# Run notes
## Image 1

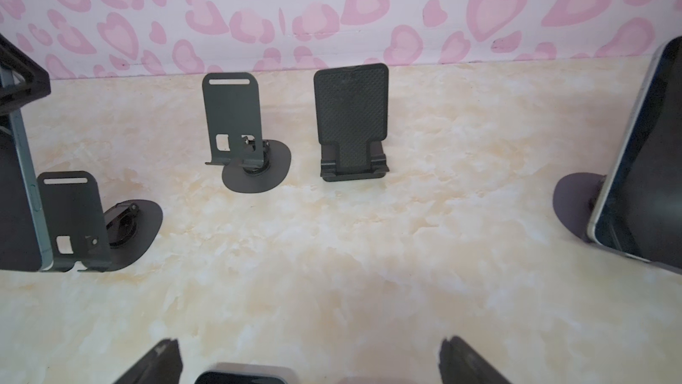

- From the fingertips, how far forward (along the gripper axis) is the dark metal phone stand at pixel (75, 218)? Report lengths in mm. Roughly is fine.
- Along the gripper's pointing direction, the dark metal phone stand at pixel (75, 218) lies ahead of the fingertips by 148mm.
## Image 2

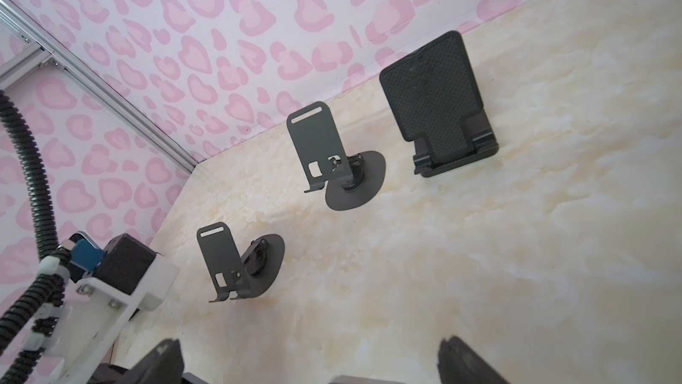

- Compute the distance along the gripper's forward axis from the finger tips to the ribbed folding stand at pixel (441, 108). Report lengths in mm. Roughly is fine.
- Along the gripper's pointing direction, the ribbed folding stand at pixel (441, 108) lies ahead of the fingertips by 190mm.
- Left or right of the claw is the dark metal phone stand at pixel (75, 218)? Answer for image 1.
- To line up with the dark metal phone stand at pixel (75, 218), the gripper must shift left.
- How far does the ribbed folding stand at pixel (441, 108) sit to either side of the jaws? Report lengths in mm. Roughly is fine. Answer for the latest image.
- I need to move sideways to line up with the ribbed folding stand at pixel (441, 108), and the move is 119mm right.
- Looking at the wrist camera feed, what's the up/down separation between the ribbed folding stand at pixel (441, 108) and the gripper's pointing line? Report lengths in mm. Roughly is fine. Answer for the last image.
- On the wrist cam picture, the ribbed folding stand at pixel (441, 108) is away from where the fingers aim, vertically, by 37mm up.
